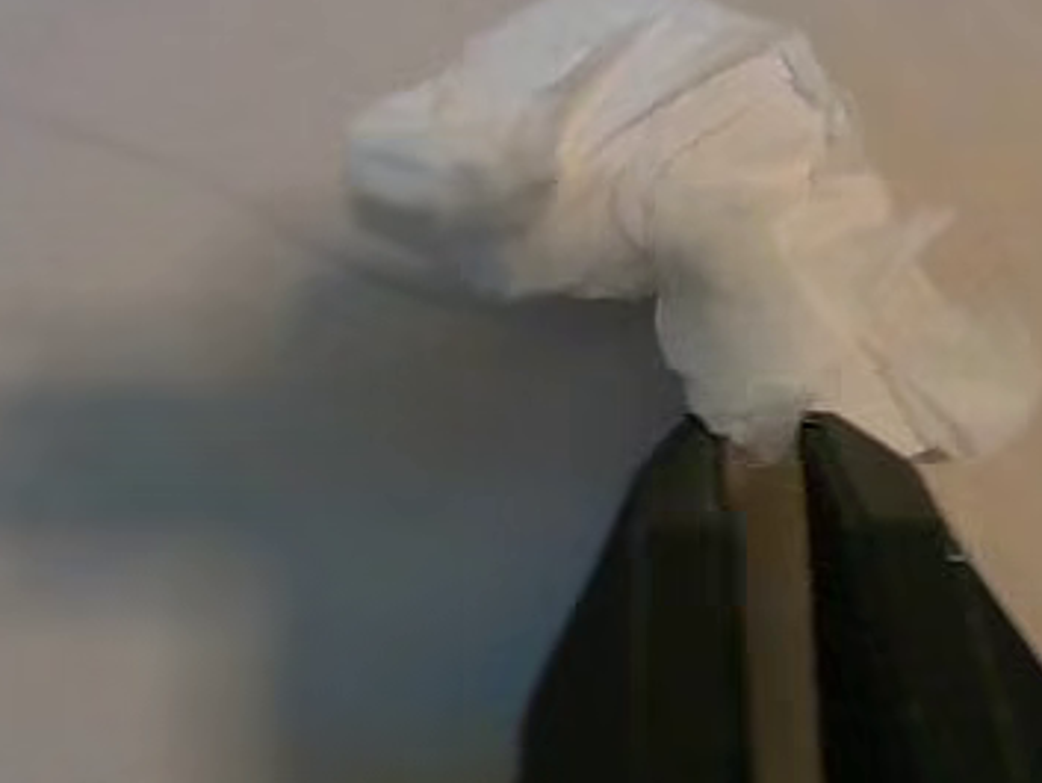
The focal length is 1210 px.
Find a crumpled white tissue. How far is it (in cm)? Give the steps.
Location: (659, 190)
Edges: (659, 334), (811, 43)
Size in the image = sqrt((811 - 659)^2 + (334 - 43)^2) = 328 px
Actual size: about 2.8 cm
Distance from the camera = focal length * actual size / size in the image = 1210 * 2.8 / 328 = 10.3 cm
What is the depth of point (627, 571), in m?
0.075
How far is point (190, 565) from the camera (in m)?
0.100
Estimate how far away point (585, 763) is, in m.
0.065
